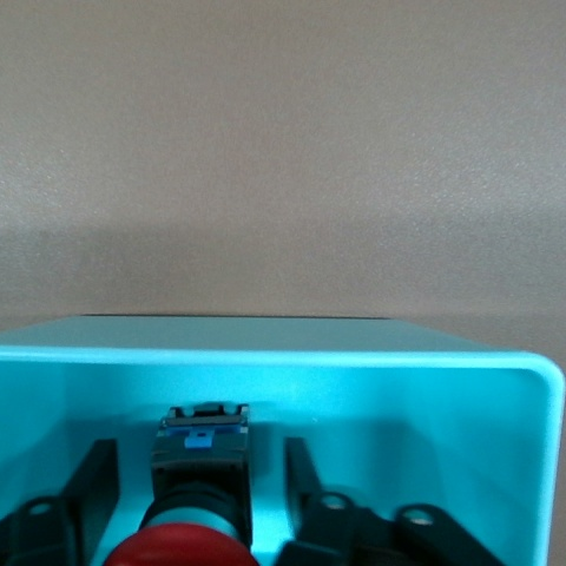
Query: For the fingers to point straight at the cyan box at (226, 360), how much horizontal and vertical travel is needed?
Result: right: 0.01 m and up: 0.05 m
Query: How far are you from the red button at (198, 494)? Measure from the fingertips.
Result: about 0.06 m
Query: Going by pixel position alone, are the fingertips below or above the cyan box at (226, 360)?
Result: below
